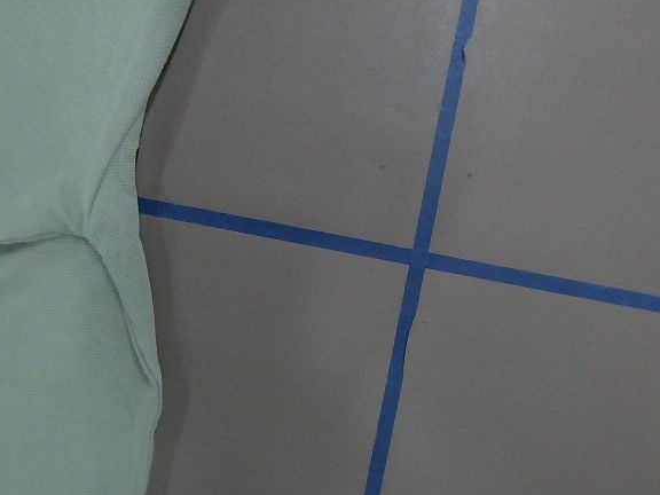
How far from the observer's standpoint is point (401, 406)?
328 mm

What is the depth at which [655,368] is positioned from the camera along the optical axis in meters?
0.33

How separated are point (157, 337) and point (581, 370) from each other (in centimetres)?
26.5

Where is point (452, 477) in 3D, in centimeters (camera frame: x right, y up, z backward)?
(7.6, -14.3, -32.8)

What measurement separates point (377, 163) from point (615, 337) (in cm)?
18.5

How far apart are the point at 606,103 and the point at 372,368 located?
221mm

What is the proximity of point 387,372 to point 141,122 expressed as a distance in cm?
21.7

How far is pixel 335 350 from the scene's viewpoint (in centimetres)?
32.9

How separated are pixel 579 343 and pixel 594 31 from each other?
0.643ft

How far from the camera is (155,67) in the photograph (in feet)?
1.07

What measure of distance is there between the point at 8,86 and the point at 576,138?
35.3 cm

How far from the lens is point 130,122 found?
12.78 inches

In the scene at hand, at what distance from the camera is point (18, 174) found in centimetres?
32.6

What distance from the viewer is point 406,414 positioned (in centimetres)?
32.8

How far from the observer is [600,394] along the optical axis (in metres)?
0.33

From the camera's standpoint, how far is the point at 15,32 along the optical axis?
0.33 meters

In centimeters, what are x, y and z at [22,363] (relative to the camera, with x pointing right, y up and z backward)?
(-18.8, -7.1, -32.6)

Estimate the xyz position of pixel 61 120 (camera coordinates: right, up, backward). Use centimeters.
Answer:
(-16.4, 7.8, -32.8)
